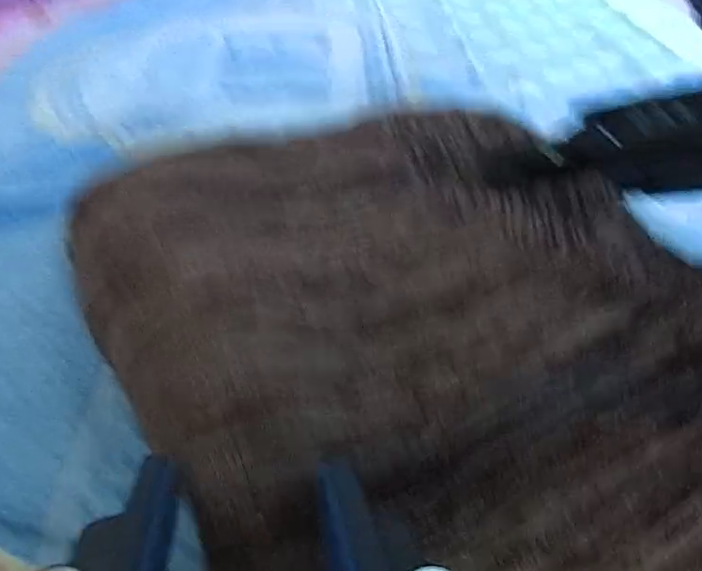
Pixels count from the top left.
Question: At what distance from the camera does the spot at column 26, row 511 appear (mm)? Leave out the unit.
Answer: 153

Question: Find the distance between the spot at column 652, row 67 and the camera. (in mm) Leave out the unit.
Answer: 552

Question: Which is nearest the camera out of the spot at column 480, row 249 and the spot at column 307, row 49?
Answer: spot at column 480, row 249

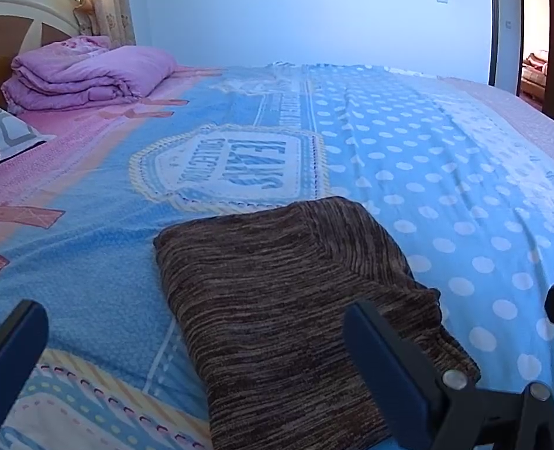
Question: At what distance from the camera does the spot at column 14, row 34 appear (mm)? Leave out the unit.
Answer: 815

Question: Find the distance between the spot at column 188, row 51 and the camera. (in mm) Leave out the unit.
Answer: 2153

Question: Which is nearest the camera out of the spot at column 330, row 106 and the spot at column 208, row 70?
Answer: spot at column 330, row 106

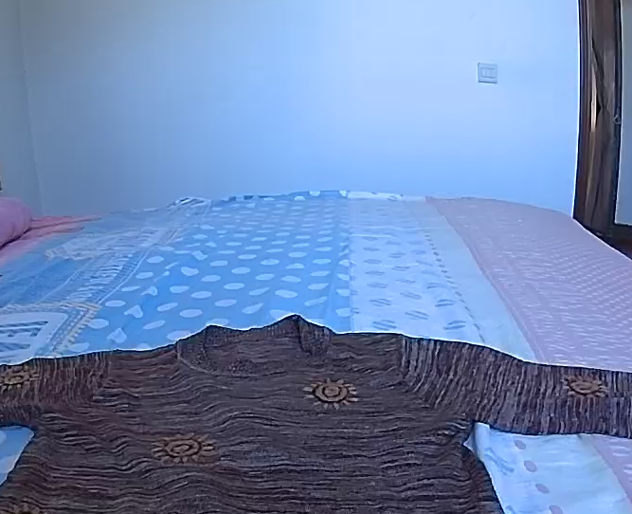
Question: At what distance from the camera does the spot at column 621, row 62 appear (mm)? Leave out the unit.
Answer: 3738

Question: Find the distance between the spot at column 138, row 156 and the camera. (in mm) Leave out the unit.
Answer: 2504

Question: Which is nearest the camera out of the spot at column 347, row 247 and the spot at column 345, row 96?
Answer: spot at column 347, row 247

